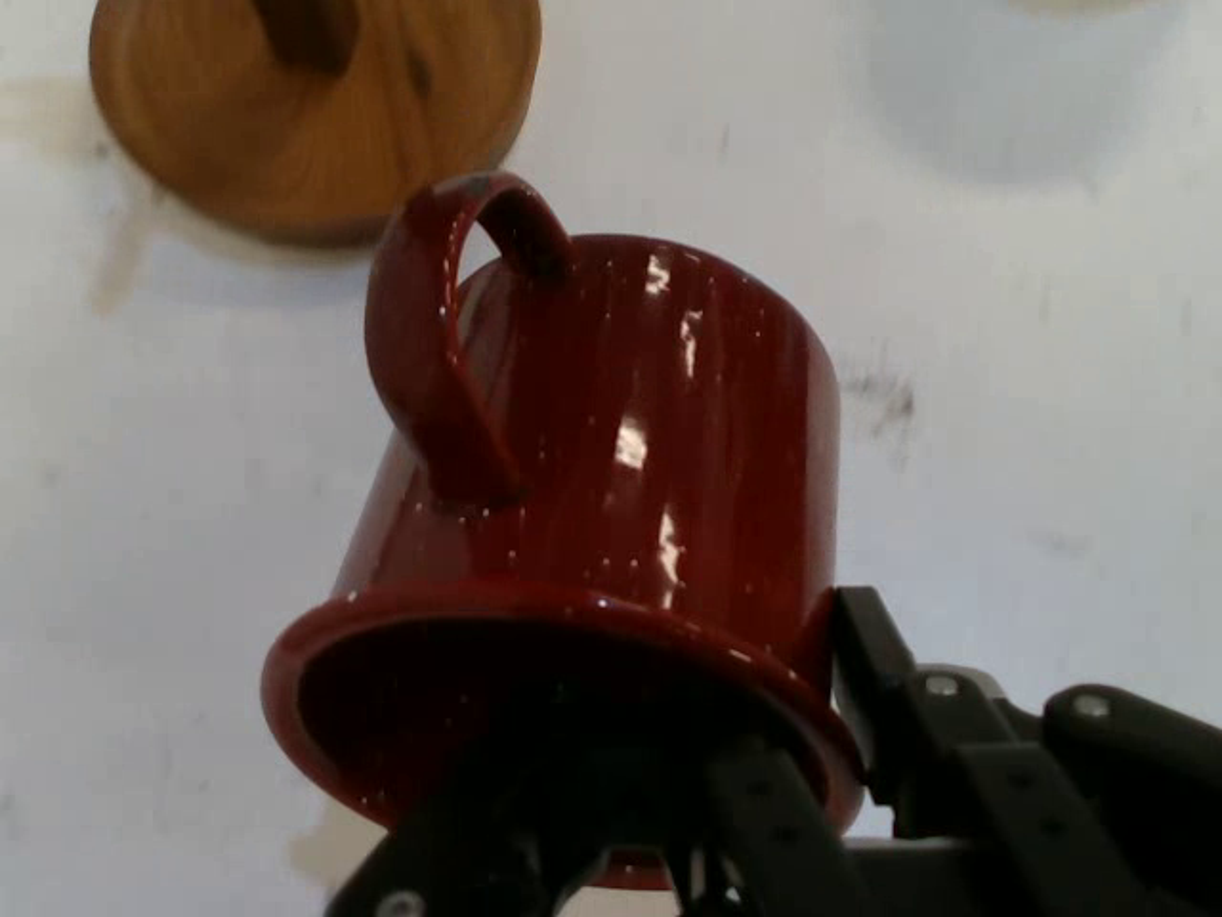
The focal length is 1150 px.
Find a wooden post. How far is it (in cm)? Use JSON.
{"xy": [312, 33], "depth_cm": 35.4}
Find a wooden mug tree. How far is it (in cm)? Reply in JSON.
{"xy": [291, 115], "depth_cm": 37.4}
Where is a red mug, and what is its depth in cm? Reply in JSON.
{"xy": [600, 511], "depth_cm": 14.0}
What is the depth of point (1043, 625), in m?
0.328
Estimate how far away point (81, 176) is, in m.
0.390
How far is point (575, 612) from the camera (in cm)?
12.8
